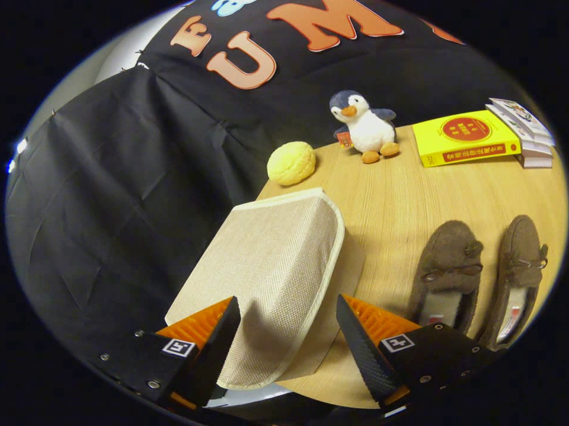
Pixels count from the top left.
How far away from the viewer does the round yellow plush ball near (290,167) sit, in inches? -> 22.1 in
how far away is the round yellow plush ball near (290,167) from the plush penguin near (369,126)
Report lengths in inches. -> 10.5 in
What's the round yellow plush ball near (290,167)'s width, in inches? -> 6.1 in
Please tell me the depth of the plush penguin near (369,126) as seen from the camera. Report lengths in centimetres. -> 40.8 cm
